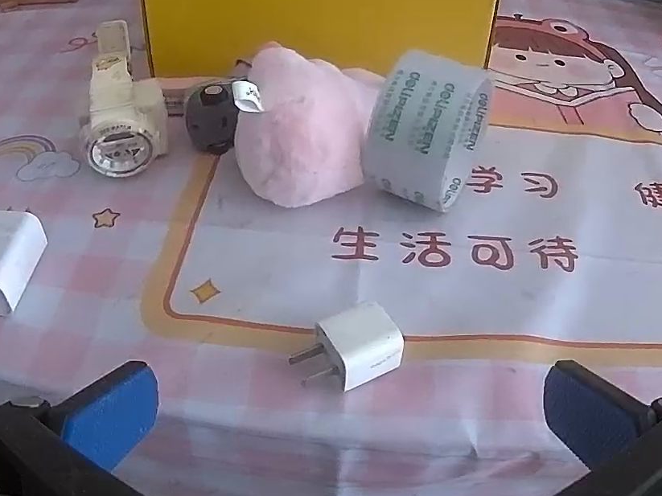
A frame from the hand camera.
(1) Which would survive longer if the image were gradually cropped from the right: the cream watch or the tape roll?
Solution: The cream watch
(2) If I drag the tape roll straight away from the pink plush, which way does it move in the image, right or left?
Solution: Right
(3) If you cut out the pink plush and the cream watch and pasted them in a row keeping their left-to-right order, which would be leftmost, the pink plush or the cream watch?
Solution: The cream watch
